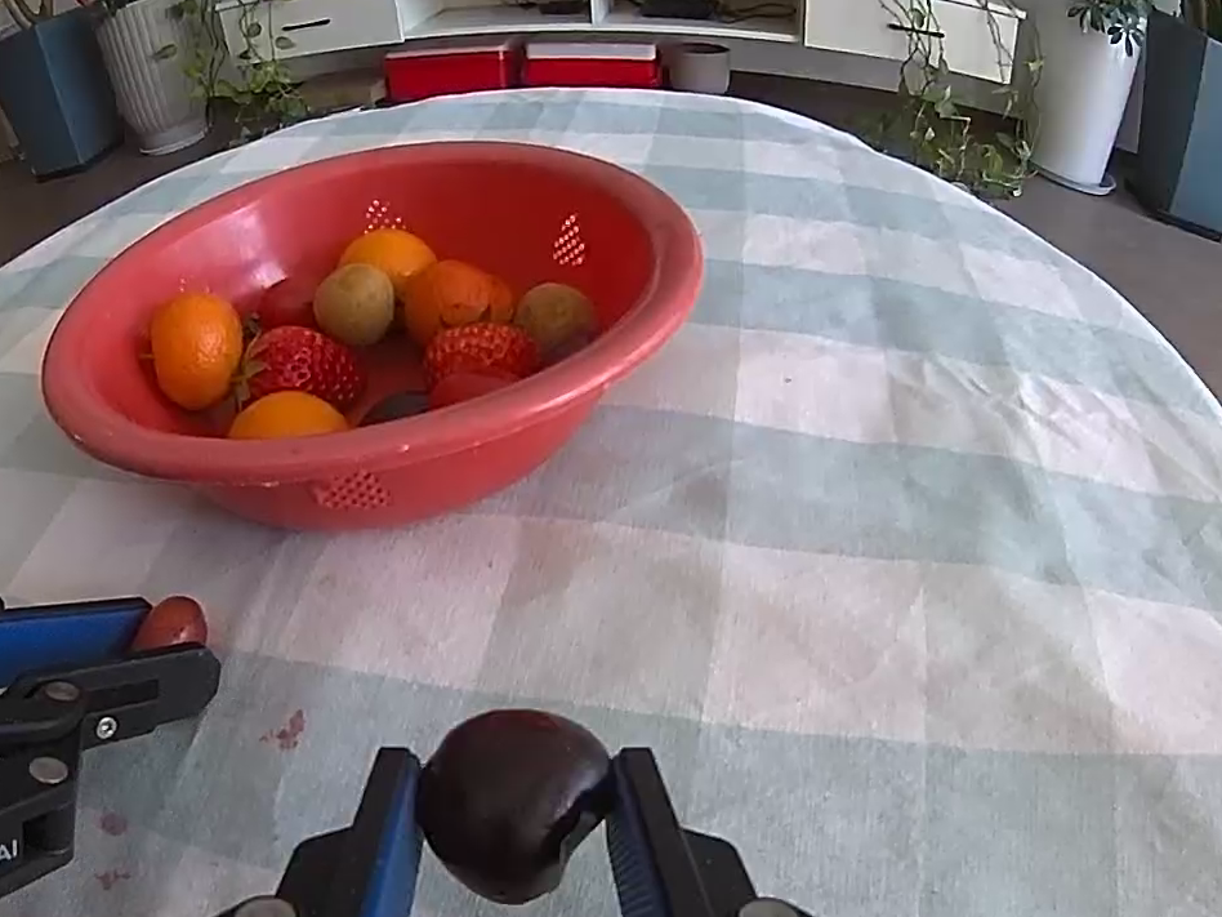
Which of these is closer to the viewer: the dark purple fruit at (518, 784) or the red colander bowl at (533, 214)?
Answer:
the dark purple fruit
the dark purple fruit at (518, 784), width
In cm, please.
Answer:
About 2.5cm across.
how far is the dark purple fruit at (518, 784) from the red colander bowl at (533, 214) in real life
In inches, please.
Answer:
The distance is about 8.8in.
